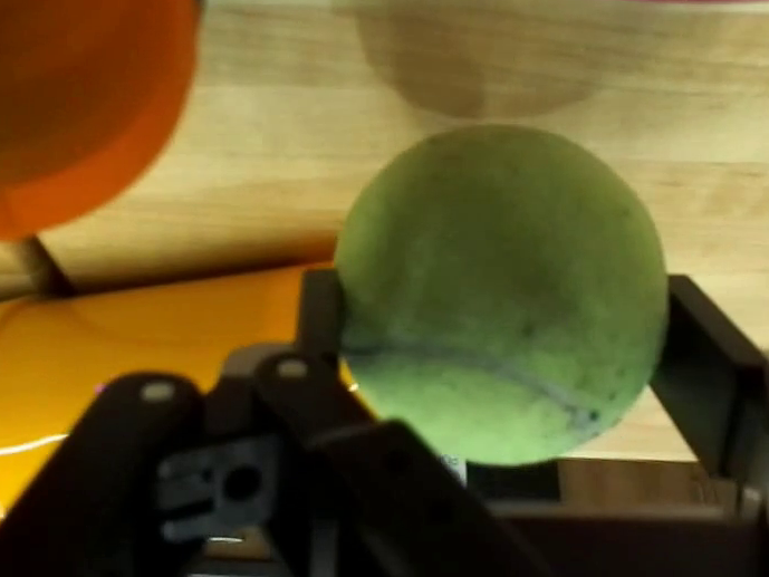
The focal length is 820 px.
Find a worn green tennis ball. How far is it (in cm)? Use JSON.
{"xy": [502, 277], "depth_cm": 14.3}
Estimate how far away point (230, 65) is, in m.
0.181
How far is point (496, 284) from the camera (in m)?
0.143
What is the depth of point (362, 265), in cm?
15.4
